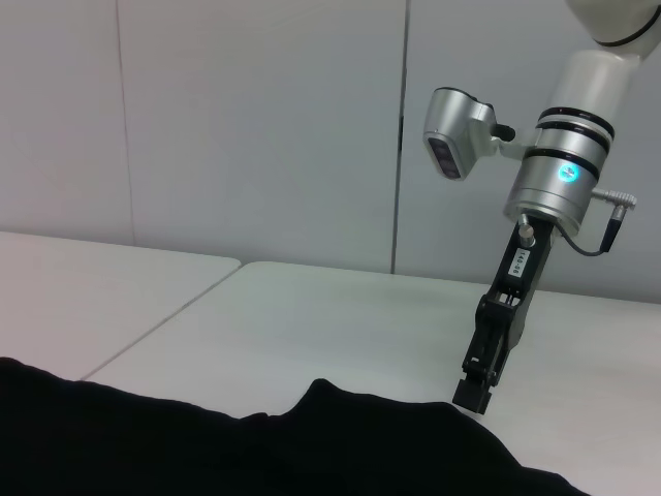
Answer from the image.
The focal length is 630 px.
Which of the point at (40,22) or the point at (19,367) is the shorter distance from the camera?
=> the point at (19,367)
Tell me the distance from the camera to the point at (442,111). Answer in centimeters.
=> 47.1 centimeters
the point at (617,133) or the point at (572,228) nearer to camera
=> the point at (572,228)
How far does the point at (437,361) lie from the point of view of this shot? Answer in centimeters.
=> 57.1 centimeters
